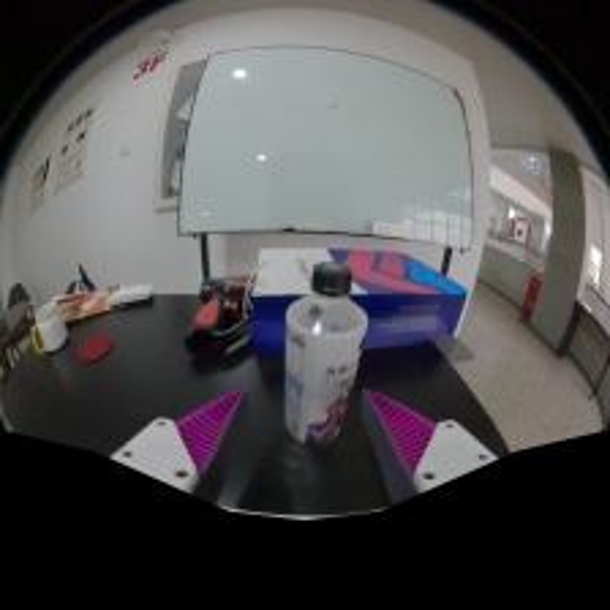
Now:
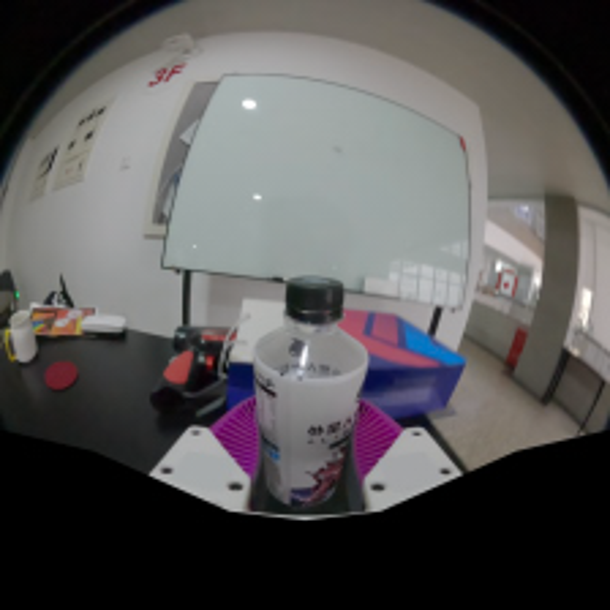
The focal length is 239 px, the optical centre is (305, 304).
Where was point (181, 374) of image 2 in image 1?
[210, 318]
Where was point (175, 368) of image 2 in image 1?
[204, 315]
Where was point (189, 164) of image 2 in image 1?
[191, 138]
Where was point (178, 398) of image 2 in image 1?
[209, 339]
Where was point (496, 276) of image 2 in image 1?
[510, 223]
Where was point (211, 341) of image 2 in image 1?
[234, 288]
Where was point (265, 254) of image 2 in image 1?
[275, 208]
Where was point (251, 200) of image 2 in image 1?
[256, 161]
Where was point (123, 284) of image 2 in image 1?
[141, 260]
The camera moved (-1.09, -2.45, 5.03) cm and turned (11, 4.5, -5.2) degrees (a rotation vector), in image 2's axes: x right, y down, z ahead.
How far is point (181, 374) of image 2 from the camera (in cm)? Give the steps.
In image 1: (210, 318)
Lens distortion: too large to triangulate
Depth ≈ 29.8 cm
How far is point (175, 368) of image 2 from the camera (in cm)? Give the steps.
In image 1: (204, 315)
Lens distortion: too large to triangulate
Depth ≈ 30.3 cm
